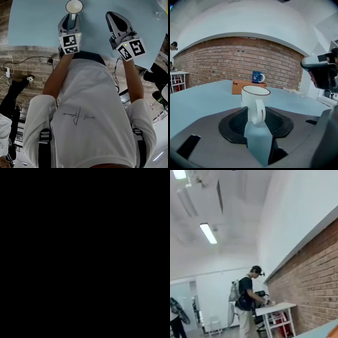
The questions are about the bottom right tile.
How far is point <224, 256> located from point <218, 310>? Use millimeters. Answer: 1871 mm
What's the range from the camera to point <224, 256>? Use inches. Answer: 193.4 in
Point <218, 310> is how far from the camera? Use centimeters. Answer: 448.6 cm
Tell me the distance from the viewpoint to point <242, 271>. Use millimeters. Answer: 4672 mm
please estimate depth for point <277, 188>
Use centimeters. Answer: 187.3 cm
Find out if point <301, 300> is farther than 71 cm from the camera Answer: yes
